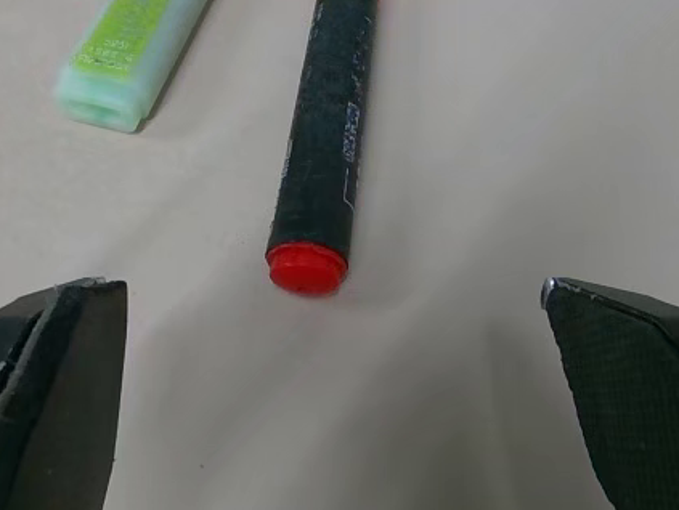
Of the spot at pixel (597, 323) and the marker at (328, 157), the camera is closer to the spot at pixel (597, 323).
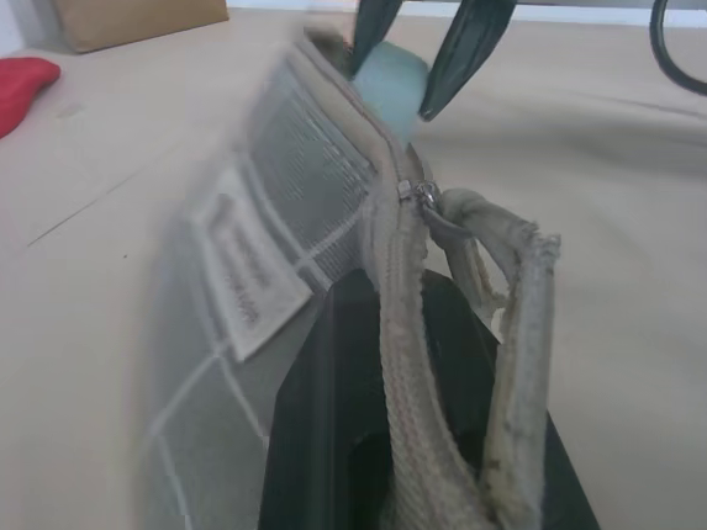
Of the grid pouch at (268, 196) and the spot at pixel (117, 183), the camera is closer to the grid pouch at (268, 196).
